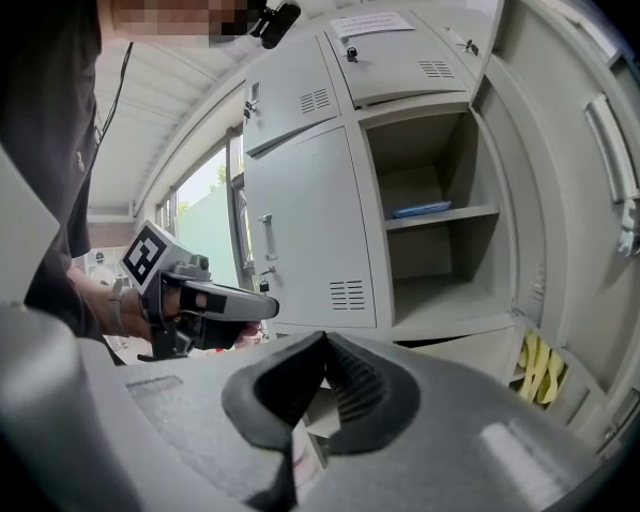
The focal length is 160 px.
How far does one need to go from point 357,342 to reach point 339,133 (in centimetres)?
36.7

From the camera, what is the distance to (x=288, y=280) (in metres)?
0.371

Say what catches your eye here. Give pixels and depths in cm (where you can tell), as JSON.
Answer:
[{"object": "handle", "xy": [606, 144]}, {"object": "open locker", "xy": [426, 144], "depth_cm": 37.2}]

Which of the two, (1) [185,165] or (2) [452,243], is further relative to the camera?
(1) [185,165]

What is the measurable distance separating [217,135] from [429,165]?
6.961 feet

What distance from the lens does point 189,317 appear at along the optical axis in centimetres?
14.1

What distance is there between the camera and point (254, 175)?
0.386m

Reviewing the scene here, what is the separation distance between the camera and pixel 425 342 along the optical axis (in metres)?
0.266

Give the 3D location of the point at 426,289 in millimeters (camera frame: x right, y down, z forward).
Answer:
(334, 107, 449)

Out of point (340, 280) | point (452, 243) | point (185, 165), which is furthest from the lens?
point (185, 165)

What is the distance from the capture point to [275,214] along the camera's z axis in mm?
368

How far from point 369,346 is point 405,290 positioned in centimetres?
48.4

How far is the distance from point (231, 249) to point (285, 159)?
145.5 cm

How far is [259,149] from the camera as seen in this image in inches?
14.24

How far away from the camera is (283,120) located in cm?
32.4

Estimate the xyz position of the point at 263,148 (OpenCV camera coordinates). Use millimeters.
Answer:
(-146, -277, 360)

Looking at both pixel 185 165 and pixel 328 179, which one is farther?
pixel 185 165

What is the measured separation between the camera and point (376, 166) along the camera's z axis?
1.740ft
